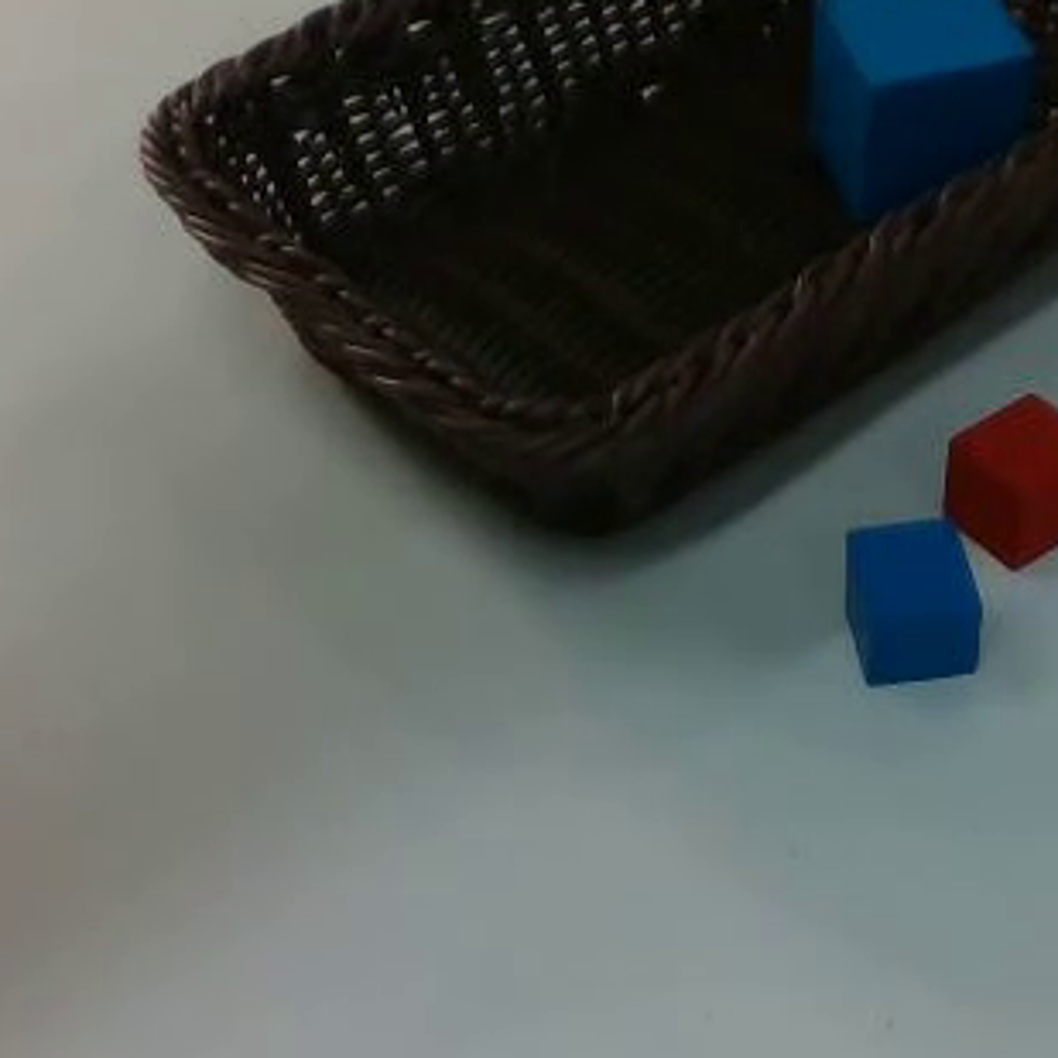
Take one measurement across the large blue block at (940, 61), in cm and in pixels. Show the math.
Physical span ≈ 6.9 cm
Edge pixels: (812, 122), (1020, 25)
Span in pixels = sqrt((1020 - 812)^2 + (122 - 25)^2) = 230 px
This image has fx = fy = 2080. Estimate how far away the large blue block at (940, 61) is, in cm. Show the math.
Depth = focal length * physical span / span in pixels = 2080 * 6.9 / 230 = 62.4 cm
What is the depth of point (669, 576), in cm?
55.1
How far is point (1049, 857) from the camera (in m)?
0.487
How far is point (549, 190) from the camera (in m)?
0.649
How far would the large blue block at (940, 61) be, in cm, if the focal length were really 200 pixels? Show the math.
Depth = focal length * physical span / span in pixels = 200 * 6.9 / 230 = 6.0 cm
